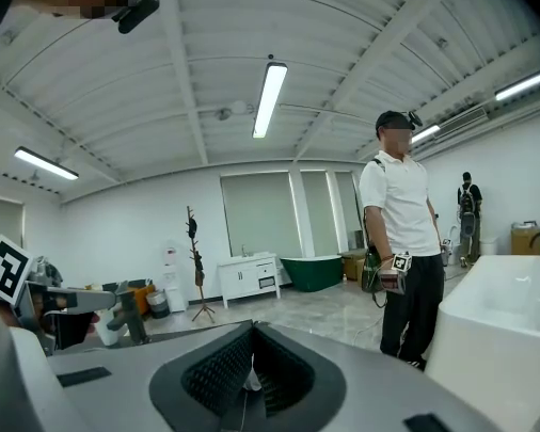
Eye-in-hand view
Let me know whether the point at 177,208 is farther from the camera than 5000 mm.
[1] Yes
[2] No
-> 2
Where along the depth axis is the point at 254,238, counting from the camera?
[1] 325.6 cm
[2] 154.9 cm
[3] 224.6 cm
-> 1
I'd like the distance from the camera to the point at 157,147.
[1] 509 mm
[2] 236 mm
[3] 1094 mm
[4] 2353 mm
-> 4
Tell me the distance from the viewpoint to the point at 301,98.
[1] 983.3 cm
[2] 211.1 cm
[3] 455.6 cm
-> 2
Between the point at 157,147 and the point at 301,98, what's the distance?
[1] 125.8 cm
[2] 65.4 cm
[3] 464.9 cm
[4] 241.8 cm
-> 4
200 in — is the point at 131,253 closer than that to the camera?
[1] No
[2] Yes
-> 2
